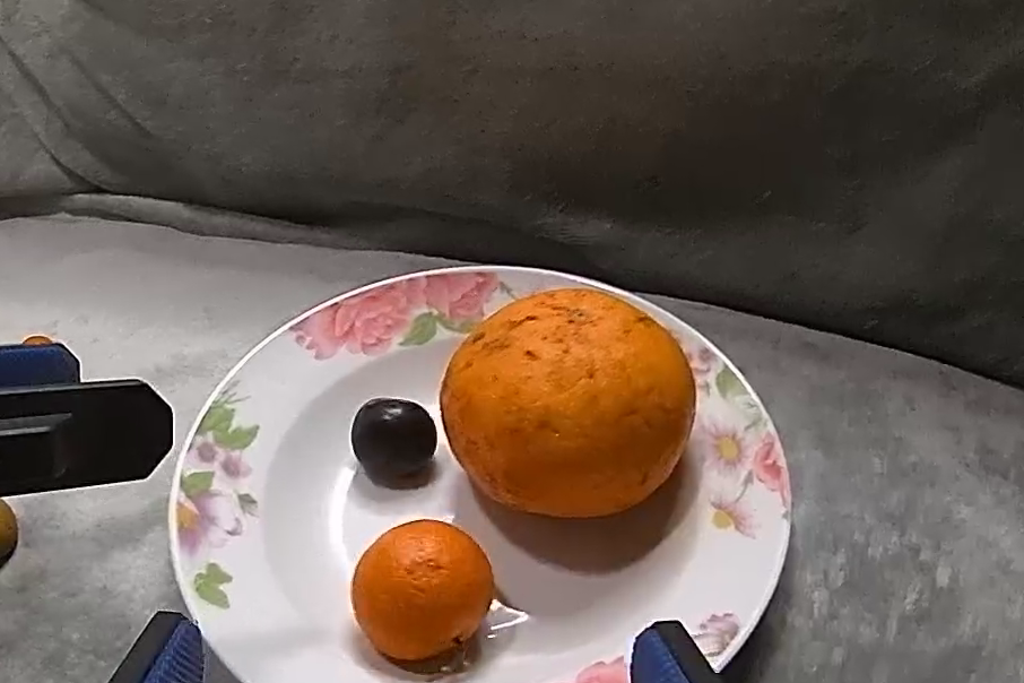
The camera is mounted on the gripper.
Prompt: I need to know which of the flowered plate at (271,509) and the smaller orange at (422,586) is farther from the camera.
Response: It's the flowered plate.

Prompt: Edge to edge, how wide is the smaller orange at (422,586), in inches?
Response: roughly 1.4 inches

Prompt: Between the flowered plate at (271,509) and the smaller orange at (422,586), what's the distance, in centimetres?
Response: They're about 6.8 centimetres apart.

